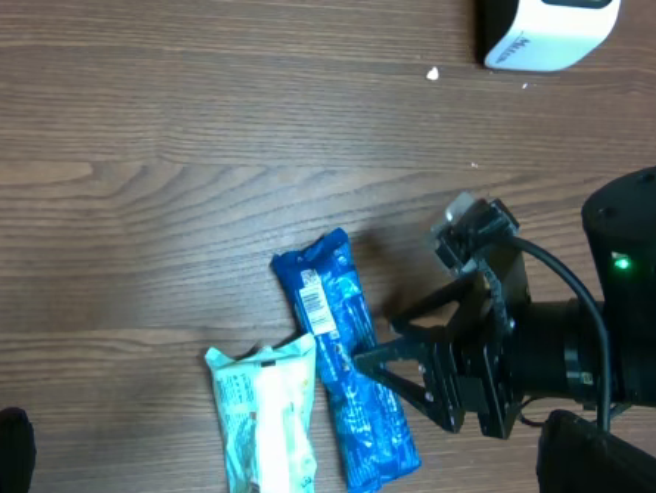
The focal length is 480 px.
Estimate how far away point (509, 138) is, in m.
0.419
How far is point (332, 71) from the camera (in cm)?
39.0
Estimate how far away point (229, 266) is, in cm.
36.7
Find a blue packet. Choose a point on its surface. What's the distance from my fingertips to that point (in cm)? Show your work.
Where the fingertips would meet: pixel (275, 437), depth ≈ 9.5 cm
Blue packet: pixel (317, 275), depth ≈ 35.1 cm
Forward = object depth − fingertip depth = 35.1 − 9.5 = 25.6 cm
Right of the fingertips ≈ 2.9 cm
Down from the fingertips ≈ -2.8 cm
Straight-line distance = √(forward² + right² + down²) = √(25.6² + 2.9² + (-2.8)²) = 25.9 cm
